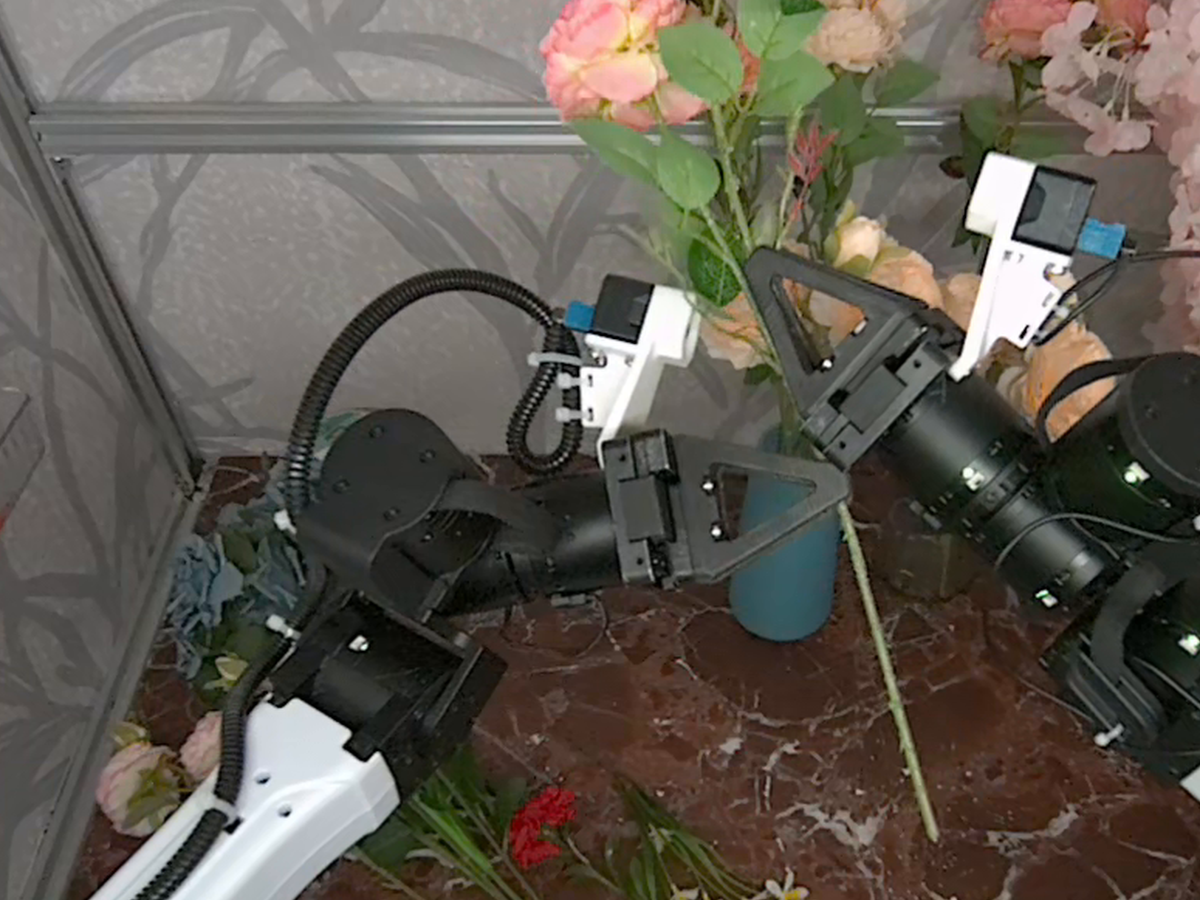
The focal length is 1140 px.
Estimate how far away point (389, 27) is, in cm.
91.3
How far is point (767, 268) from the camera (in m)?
0.512
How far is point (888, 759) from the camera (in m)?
1.007
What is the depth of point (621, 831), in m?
0.957
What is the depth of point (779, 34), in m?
0.484
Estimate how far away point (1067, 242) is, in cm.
46.0
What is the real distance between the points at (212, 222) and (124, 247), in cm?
9.5
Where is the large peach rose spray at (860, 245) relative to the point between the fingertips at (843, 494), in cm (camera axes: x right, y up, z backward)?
1.4, 12.5, -4.1
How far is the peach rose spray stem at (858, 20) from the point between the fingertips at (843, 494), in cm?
45.6
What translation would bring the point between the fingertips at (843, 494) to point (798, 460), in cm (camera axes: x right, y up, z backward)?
-2.2, 1.5, 1.0
